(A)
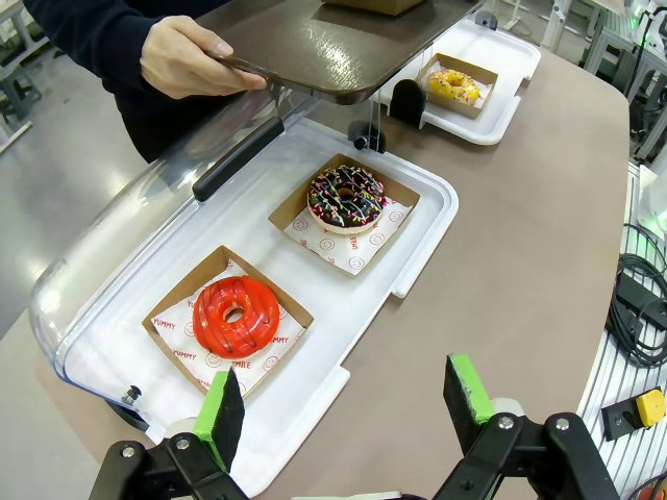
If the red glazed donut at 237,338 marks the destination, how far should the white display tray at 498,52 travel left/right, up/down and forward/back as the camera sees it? left 467 millimetres, down 539 millimetres, back 349 millimetres
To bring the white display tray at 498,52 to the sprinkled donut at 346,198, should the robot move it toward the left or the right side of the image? left
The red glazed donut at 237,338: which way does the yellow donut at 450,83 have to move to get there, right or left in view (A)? left
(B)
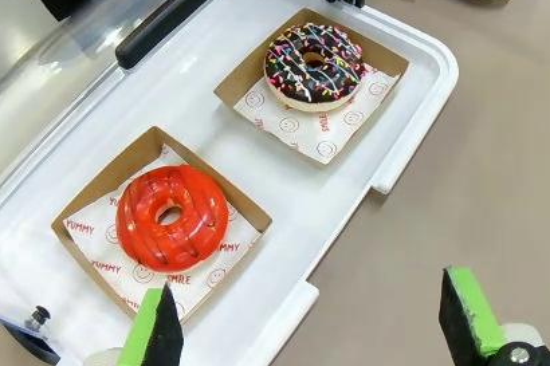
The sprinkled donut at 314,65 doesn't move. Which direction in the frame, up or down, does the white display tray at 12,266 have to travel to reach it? up
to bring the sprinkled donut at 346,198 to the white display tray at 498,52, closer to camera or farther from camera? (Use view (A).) farther
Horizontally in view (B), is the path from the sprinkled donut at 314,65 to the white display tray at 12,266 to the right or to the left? left
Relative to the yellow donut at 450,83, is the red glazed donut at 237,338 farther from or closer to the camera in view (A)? closer
